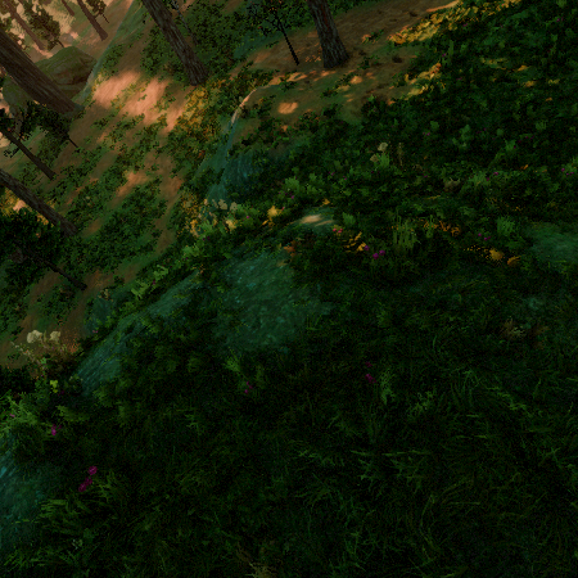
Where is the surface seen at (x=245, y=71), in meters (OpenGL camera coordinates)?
(-2.20, 10.65, -19.86)

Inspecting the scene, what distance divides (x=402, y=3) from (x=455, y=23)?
177 inches

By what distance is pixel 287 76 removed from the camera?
16854mm

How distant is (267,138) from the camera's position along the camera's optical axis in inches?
547

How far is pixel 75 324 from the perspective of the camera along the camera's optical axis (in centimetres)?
1747

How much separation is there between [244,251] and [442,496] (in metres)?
4.15

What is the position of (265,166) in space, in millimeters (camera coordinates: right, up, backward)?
(-866, 4103, -13670)

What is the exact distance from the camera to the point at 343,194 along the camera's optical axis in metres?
7.18

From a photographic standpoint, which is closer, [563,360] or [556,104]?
[563,360]

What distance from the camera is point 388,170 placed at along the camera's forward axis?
25.6ft

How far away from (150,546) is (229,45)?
27.4 metres

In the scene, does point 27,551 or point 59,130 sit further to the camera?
point 59,130

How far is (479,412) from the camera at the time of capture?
2732mm

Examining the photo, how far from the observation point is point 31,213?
15.4 metres

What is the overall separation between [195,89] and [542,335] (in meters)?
24.3

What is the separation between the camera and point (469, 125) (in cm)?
988

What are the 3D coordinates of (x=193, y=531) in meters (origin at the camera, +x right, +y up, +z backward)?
(-0.67, -1.65, -2.77)

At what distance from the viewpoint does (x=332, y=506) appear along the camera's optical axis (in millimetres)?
2652

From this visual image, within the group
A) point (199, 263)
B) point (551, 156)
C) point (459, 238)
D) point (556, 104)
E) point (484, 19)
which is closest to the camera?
point (459, 238)

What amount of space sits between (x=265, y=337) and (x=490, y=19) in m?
12.3

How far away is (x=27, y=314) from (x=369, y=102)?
17937mm

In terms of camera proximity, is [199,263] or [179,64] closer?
[199,263]

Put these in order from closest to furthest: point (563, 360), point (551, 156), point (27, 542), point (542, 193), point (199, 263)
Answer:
point (563, 360), point (27, 542), point (542, 193), point (199, 263), point (551, 156)
